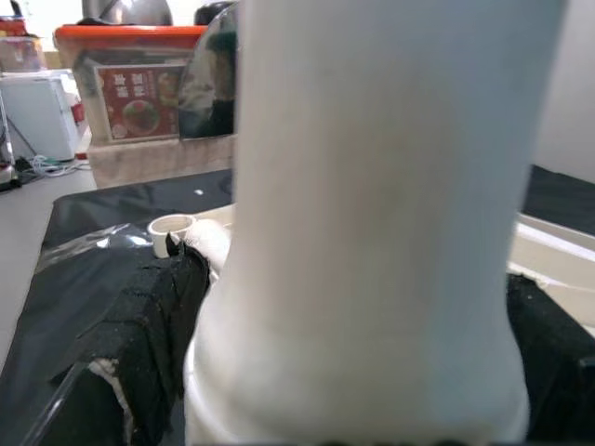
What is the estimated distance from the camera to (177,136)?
98.3cm

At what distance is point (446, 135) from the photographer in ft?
0.16

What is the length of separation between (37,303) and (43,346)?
2.91 inches

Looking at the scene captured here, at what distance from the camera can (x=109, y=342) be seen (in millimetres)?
61

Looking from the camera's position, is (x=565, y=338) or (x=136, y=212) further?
(x=136, y=212)

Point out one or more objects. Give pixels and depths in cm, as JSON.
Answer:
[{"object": "orange-lidded box", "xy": [130, 83], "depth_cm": 92.4}]

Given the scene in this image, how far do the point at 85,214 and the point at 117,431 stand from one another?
23.46 inches

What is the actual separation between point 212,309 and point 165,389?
20 mm

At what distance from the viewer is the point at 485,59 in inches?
1.84

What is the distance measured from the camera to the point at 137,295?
2.83 inches

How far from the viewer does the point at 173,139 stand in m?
0.97

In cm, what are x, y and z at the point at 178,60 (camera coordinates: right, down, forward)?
(-30.7, -40.7, 94.4)

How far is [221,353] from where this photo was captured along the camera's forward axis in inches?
2.48

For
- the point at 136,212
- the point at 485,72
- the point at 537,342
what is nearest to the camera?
the point at 485,72

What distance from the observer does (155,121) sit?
37.95 inches

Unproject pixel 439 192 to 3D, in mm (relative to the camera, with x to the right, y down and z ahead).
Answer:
(19, -4, 51)

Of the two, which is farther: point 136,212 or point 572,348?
point 136,212

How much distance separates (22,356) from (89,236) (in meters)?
0.21
